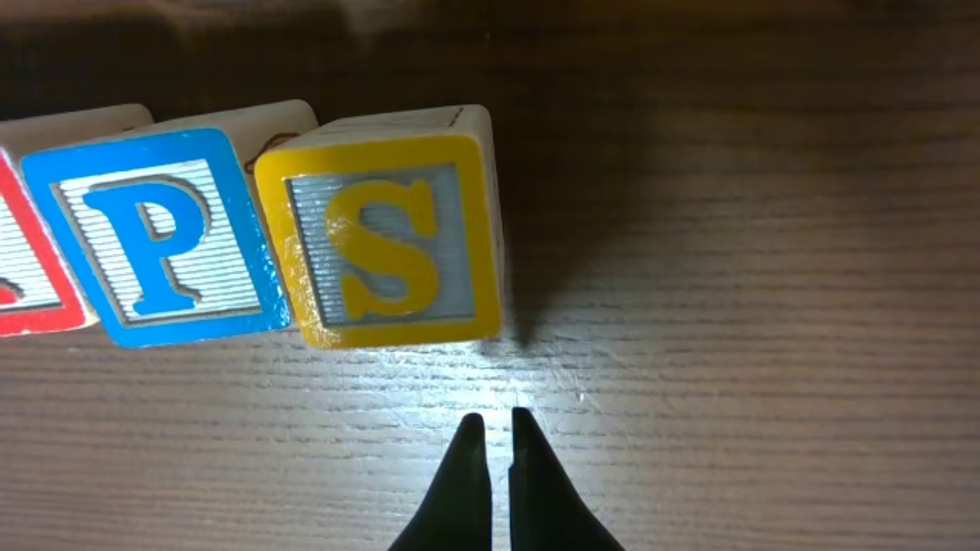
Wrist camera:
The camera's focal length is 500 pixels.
How far are the fingers' ends from the cube @ (378, 184), in mm? No need to be exact. -> 57 mm
